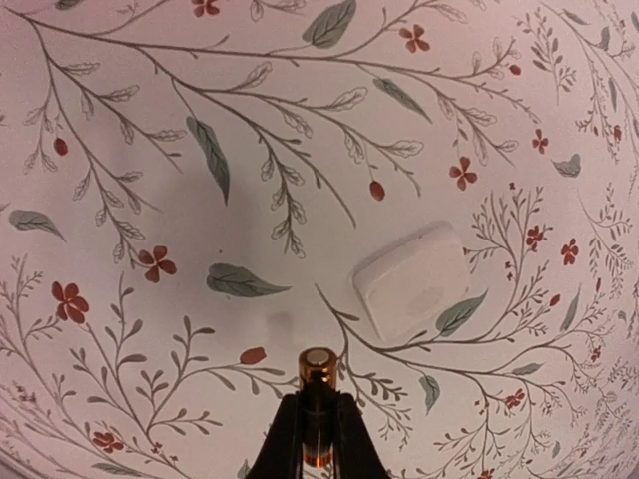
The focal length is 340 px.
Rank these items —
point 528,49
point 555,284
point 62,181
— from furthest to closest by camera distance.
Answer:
point 555,284 → point 528,49 → point 62,181

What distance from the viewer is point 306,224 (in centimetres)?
12.9

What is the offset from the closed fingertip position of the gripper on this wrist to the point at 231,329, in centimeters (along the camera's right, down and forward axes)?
(-3.5, -1.4, 3.8)

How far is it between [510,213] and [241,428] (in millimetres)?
164

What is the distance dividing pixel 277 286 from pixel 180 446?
3.84 inches

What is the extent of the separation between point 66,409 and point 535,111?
0.279 meters

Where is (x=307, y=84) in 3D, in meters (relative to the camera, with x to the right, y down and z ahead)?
(-0.004, -0.057, 0.121)

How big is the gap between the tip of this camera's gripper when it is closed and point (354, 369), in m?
0.055

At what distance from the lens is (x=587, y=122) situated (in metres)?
0.150

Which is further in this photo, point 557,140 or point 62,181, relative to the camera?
point 557,140

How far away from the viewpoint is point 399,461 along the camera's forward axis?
0.161 metres

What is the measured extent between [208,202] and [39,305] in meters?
0.092

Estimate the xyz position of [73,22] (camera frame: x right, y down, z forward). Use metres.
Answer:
(-0.101, -0.088, 0.097)

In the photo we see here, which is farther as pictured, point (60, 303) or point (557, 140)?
point (557, 140)

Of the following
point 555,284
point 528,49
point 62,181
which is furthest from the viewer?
point 555,284

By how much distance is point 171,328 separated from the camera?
0.126m

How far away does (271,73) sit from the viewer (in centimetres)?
11.8

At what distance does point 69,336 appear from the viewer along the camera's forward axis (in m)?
0.117

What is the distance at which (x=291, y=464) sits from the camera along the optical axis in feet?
0.200

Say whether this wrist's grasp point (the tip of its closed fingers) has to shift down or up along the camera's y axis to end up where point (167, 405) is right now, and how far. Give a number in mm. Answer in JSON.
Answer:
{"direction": "down", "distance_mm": 25}

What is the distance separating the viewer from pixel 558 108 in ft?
0.474

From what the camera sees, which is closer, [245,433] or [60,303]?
[60,303]

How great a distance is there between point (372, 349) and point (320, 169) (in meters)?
0.081

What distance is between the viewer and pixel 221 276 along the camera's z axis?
12.6 centimetres

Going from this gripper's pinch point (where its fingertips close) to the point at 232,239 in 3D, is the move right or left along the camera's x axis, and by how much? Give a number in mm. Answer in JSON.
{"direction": "left", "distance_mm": 32}

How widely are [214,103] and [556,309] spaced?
0.210 meters

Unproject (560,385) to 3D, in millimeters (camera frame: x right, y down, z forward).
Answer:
(171, 106, 181)
